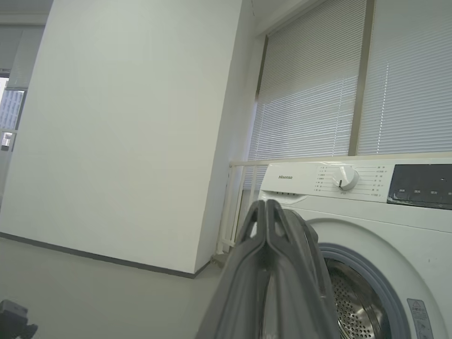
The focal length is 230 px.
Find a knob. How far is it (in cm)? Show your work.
Location: (345, 177)
Opposite edges: (332, 178), (358, 178)
Apparent size = 358 - 332 = 26 px
True size ≈ 5.8 cm
Depth = focal length * true size / apparent size = 230 * 5.8 / 26 = 51.3 cm
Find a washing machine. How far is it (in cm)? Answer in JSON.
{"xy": [418, 220], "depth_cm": 38.7}
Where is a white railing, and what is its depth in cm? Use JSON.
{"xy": [232, 219], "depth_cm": 195.7}
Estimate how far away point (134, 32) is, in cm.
177.0
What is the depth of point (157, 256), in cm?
174.2
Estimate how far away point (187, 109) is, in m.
1.757
